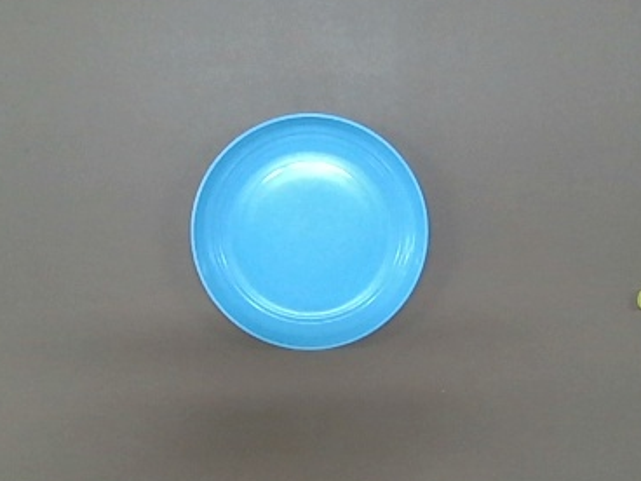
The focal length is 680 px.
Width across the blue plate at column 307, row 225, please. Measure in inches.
7.7

